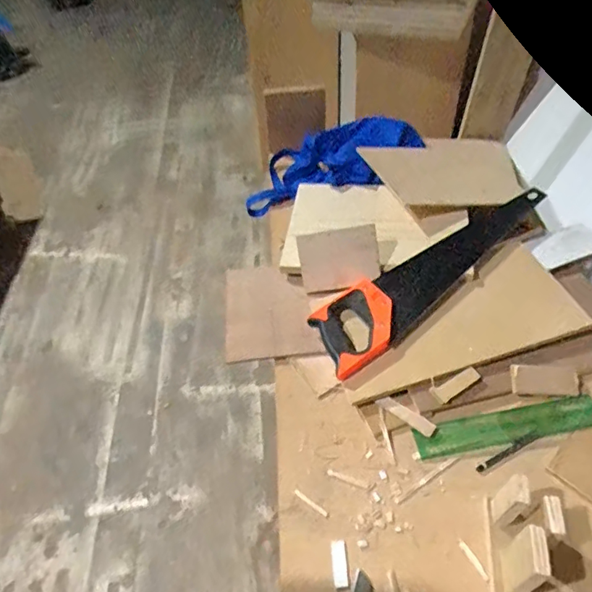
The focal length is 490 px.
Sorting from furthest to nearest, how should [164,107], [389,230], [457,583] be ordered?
[164,107], [389,230], [457,583]

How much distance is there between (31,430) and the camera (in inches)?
62.27

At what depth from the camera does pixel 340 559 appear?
579 mm

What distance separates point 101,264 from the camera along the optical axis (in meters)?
1.903

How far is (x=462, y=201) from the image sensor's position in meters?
0.883

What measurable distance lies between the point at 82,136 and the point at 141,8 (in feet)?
2.073

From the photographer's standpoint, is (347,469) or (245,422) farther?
(245,422)

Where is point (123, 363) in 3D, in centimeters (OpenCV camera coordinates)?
(-57.8, 22.5, 165.6)

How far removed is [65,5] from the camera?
123.1 cm

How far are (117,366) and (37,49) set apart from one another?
981 millimetres

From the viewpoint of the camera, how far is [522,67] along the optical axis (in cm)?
102.8

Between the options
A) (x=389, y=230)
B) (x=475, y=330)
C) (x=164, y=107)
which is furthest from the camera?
(x=164, y=107)

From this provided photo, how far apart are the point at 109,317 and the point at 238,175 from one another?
0.774 meters

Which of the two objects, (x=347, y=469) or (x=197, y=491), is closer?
(x=347, y=469)

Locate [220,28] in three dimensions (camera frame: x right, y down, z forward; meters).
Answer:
(-0.297, -1.061, 1.952)

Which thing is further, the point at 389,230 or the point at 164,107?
the point at 164,107

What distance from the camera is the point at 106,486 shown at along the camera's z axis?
4.695ft

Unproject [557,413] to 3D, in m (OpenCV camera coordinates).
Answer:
(0.358, 0.160, 0.674)

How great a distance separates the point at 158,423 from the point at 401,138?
112.6cm

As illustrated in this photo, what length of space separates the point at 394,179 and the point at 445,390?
405mm

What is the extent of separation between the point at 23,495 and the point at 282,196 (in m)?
1.233

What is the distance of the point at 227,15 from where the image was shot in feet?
6.168

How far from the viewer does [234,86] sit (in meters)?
2.195
